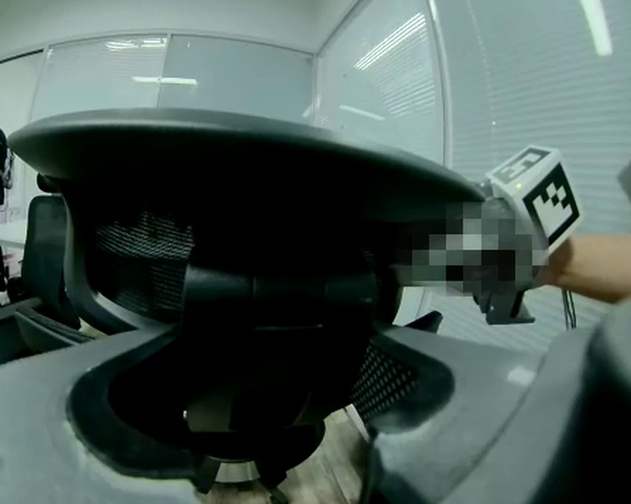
Q1. Which object, point [415, 150] or point [222, 28], has more distance to the camera?
A1. In terms of distance to the camera, between point [415, 150] and point [222, 28] the larger belongs to point [222, 28].

Q2. what is distance between point [92, 81] and point [415, 150]
Round it.
A2. The vector from point [92, 81] to point [415, 150] has a length of 224 centimeters.

Q3. How far is point [419, 60] from me, looking through this camera? Round it.
A3. The camera's distance to point [419, 60] comes out to 64 centimeters.

Q4. If you measured straight from point [222, 28] to point [329, 31] with a ruler, what would you get? Round it.
A4. The vector from point [222, 28] to point [329, 31] has a length of 87 centimeters.

Q5. Give me the range from the camera to point [280, 44]. Round it.
A5. Relative to the camera, point [280, 44] sits at a depth of 125 centimeters.

Q6. Let me know the depth of point [329, 31]. Round it.
A6. The picture puts point [329, 31] at a depth of 117 centimeters.

